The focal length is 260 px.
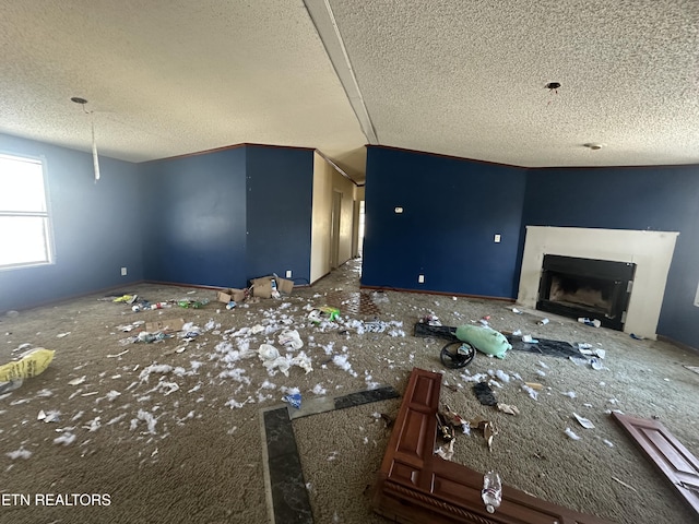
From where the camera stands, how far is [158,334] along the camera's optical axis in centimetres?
262

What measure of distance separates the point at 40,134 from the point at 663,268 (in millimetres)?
7682

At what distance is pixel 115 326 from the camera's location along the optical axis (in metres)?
2.89

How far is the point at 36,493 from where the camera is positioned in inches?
45.2

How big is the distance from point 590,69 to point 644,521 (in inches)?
91.6

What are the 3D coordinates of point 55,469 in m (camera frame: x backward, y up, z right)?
(-1.25, -0.99, -1.40)

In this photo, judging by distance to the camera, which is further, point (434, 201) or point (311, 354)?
point (434, 201)

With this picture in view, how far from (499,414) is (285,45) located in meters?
2.74

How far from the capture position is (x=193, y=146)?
3990 millimetres

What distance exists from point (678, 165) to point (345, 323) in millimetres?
4395

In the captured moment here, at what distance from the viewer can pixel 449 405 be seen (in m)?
1.79

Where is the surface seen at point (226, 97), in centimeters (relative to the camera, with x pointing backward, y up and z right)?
(-240, 149, -112)

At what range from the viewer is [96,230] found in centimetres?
425

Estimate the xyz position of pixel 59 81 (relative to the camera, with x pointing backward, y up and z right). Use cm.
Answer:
(-205, 140, -225)

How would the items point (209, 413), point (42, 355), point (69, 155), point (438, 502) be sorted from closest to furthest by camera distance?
point (438, 502)
point (209, 413)
point (42, 355)
point (69, 155)

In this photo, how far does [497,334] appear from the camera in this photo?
2562 mm

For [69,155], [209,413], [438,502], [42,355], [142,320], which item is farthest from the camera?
[69,155]

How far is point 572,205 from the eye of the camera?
383 cm

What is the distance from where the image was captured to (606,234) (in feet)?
11.5

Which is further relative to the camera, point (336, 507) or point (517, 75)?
point (517, 75)

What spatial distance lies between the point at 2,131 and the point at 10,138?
142 mm

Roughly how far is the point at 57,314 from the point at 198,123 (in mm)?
2876

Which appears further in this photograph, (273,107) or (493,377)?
(273,107)
